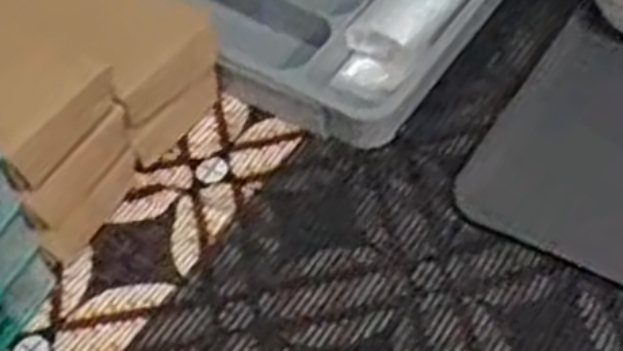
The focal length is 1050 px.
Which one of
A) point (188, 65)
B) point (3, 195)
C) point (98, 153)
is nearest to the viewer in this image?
point (3, 195)

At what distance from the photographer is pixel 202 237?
87.1 centimetres

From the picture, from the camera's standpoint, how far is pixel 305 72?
92.3 centimetres

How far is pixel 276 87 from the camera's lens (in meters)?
0.904

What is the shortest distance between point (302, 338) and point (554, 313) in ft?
0.632

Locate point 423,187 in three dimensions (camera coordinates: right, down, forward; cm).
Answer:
(9.4, 1.0, 88.2)

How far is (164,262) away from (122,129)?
111mm

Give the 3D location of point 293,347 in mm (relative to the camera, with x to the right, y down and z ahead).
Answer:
(-13, 129, 795)

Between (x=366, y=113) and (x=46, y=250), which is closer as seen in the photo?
(x=46, y=250)

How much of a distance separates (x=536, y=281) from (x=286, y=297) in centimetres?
19.6

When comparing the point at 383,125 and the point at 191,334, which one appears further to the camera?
the point at 383,125

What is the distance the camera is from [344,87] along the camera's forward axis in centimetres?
93.3

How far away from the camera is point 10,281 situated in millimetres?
804

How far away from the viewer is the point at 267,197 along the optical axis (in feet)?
2.936

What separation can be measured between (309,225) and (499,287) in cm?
16.5

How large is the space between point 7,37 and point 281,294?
293mm

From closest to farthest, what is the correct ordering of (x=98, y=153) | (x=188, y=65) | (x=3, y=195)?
(x=3, y=195) → (x=98, y=153) → (x=188, y=65)

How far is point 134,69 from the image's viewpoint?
3.004 ft

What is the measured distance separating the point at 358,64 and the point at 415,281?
21.8 centimetres

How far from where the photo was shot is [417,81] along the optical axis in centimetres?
93.4

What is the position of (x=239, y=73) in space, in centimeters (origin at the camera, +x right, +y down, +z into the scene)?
(-6.2, -8.8, 92.1)

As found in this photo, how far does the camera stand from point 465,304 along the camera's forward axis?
809 mm
